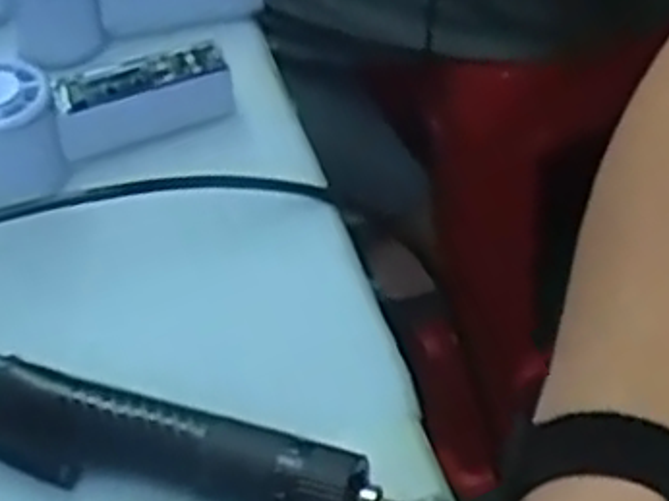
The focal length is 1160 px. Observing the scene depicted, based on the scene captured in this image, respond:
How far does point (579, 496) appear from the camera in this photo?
0.285m

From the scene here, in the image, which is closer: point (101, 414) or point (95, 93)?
point (101, 414)

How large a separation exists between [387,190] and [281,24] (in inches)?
10.30

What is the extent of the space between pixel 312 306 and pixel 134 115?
145 mm

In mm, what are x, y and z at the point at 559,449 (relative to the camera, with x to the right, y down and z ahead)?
(59, 52, 301)

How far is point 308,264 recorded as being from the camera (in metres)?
0.589

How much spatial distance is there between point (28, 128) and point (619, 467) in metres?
0.392

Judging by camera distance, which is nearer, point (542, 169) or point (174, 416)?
point (174, 416)

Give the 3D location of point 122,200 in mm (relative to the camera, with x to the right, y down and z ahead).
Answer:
(-104, -25, 571)

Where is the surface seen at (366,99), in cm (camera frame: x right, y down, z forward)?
(3.0, -14.2, 109.6)

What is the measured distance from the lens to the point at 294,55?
40.11 inches

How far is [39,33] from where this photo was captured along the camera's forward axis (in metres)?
0.684

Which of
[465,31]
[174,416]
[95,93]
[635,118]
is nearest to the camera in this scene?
[635,118]

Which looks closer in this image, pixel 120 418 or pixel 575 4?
pixel 120 418

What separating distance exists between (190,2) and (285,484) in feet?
1.200

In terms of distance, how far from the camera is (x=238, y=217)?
584mm

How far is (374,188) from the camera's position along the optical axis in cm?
118.5

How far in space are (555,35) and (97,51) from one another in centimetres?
41.6

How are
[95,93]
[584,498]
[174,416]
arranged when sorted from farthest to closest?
[95,93] → [174,416] → [584,498]

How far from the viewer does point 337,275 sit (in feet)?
1.919

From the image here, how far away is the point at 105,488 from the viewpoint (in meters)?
0.484

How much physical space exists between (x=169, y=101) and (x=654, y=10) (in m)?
0.499

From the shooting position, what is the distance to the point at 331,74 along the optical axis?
105.6cm
